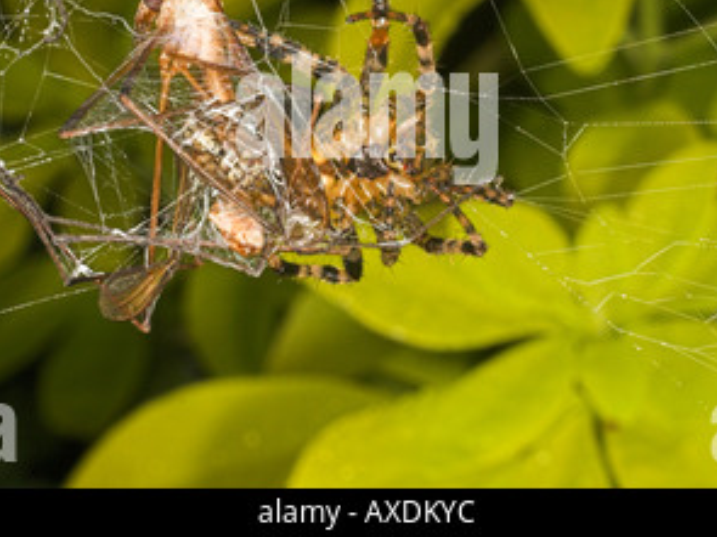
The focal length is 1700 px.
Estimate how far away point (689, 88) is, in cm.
12.7
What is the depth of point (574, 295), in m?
0.113
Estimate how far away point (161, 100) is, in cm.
9.6
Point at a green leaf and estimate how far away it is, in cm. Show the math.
Position in the image: (219, 433)
Endpoints: (74, 470), (373, 394)
Span in pixels = √((373 - 74)² + (470 - 394)²) = 309 px
Physical span ≈ 2.3 cm
Distance from the camera = focal length × physical span / span in pixels = 1700 × 2.3 / 309 = 12.7 cm
